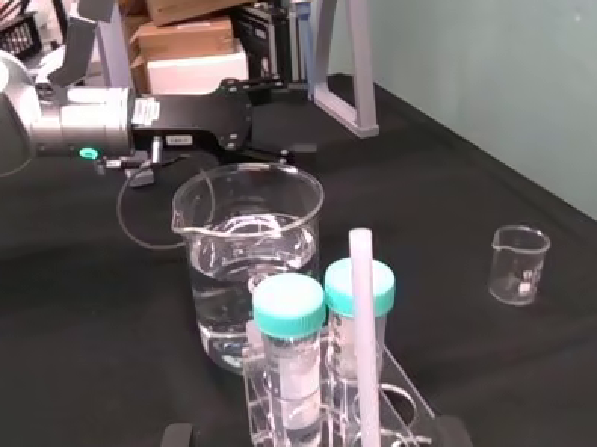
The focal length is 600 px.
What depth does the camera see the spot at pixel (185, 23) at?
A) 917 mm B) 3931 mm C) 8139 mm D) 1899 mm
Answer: D)
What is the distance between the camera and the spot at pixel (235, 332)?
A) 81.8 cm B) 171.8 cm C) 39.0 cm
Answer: C)
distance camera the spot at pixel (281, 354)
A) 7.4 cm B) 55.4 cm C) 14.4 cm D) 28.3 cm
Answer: D)
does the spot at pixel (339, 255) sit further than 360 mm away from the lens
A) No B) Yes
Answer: B)
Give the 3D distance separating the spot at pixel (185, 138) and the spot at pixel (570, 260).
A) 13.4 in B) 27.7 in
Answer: A)
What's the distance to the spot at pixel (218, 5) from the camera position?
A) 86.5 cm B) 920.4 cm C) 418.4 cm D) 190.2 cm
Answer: D)
